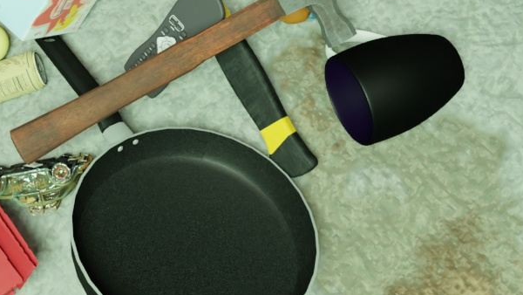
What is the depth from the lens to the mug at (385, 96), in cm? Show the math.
Edge pixels: (332, 107), (458, 52)
Physical size across the view ≈ 12.1 cm
Apparent size = √((458 - 332)² + (107 - 52)²) = 137 px
Focal length ≈ 800 px
Depth = focal length × physical size / apparent size = 800 × 12.1 / 137 = 70.7 cm
